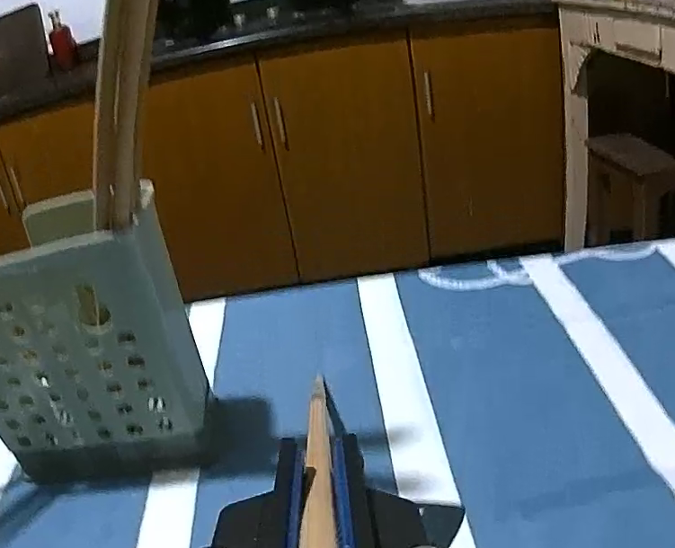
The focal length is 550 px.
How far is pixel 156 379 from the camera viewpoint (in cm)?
26.0

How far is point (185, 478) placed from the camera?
0.920 ft

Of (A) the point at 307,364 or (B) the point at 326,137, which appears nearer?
(A) the point at 307,364

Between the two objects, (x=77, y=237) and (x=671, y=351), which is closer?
(x=77, y=237)

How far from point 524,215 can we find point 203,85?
0.965m

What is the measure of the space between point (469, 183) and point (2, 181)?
1.332 meters

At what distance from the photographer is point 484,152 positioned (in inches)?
57.62

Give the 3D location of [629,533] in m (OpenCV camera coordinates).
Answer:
(0.136, 0.116, 0.210)

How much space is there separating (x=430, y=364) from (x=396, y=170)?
1189 mm

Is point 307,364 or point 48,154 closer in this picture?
point 307,364

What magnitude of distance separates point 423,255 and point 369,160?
1.106 ft

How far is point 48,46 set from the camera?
1699 mm

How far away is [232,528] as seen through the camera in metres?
0.088

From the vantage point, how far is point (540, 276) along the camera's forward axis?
415 millimetres

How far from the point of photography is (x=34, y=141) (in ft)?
4.376

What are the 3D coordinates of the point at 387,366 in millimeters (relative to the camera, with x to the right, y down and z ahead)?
(32, 58, 345)

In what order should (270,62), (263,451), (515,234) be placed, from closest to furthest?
(263,451) < (270,62) < (515,234)

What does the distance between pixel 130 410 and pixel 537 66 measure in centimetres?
139.9

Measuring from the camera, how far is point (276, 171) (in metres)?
1.450

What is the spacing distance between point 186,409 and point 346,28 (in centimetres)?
122.6

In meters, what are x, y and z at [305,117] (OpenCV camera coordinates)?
(-0.081, -0.404, 1.387)

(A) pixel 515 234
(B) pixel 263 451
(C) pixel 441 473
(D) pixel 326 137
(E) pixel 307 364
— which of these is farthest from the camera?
(A) pixel 515 234

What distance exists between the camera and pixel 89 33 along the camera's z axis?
171.6 centimetres
